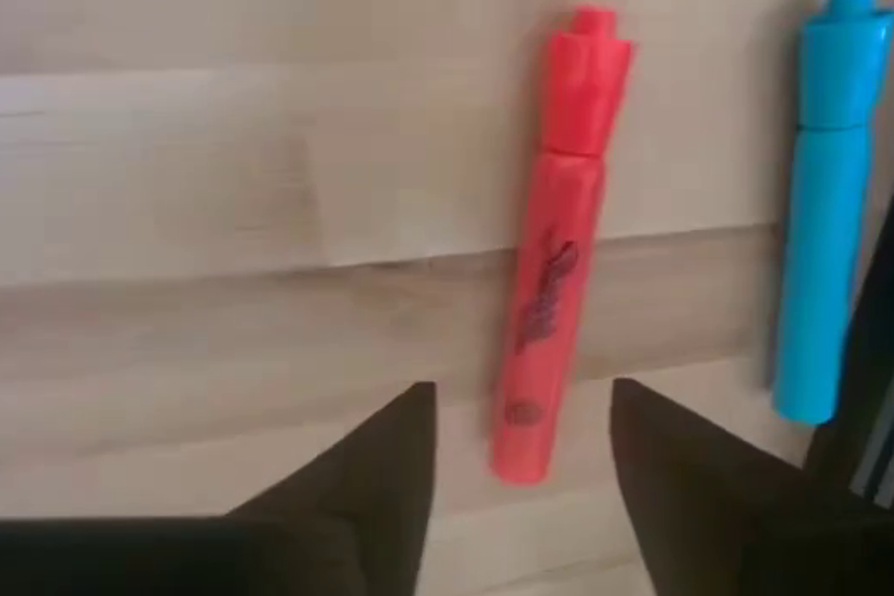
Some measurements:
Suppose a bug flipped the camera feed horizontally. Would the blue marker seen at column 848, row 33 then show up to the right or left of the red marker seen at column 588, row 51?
left
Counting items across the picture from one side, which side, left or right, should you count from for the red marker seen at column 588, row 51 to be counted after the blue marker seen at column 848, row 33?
right
